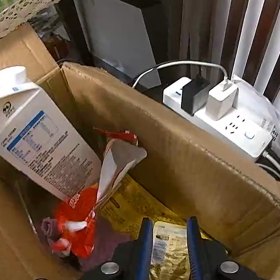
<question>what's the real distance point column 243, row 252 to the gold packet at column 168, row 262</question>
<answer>9.4 centimeters</answer>
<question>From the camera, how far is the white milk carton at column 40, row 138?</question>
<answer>20.9 centimeters</answer>
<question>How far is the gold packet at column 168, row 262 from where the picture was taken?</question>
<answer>26.0 centimeters</answer>
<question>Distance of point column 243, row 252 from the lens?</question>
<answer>22.5 centimeters</answer>
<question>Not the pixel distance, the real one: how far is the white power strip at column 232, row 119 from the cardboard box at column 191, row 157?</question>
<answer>23.6 centimeters</answer>
